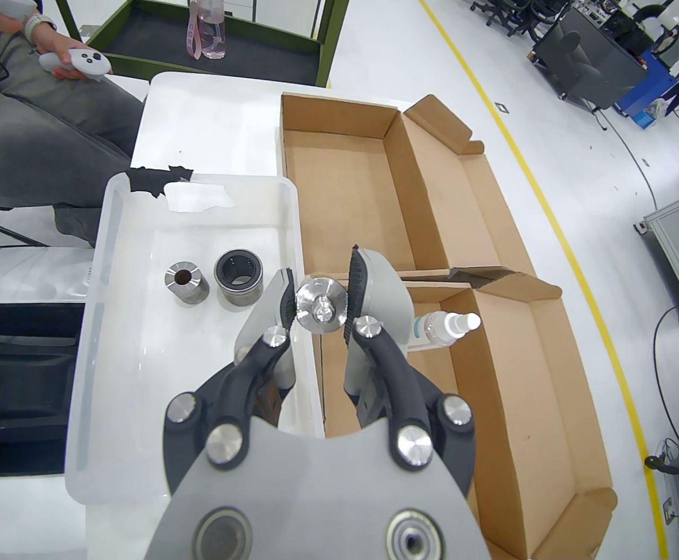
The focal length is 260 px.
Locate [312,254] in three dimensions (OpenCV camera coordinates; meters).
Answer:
(-0.030, -0.023, 0.378)

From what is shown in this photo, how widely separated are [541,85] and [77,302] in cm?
383.4

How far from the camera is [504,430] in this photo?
0.28 metres

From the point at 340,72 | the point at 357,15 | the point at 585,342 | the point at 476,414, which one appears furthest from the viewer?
the point at 357,15

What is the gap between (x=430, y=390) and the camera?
78 mm

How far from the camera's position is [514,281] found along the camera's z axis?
1.108 ft

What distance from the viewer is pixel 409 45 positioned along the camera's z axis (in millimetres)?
2009

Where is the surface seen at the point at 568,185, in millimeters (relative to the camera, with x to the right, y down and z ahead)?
(1750, -622, 1753)

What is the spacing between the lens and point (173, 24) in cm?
76.7

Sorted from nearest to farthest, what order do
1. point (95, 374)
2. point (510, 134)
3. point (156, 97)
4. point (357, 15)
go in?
point (95, 374) → point (156, 97) → point (510, 134) → point (357, 15)

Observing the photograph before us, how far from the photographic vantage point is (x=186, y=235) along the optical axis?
34.8 cm

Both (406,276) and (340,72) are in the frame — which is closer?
(406,276)

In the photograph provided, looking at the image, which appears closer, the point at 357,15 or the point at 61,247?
the point at 61,247

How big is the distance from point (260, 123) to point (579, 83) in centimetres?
339.5

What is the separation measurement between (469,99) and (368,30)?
98.8 cm

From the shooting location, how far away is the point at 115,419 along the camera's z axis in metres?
0.25

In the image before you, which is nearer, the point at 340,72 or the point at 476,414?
the point at 476,414

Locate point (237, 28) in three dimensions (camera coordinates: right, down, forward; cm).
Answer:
(-31.8, -81.4, 80.4)

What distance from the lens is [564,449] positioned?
1.149 ft

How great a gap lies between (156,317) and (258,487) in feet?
1.06

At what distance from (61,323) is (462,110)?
7.883 ft

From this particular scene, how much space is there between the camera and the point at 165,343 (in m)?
0.30

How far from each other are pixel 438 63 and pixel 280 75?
1.94 meters
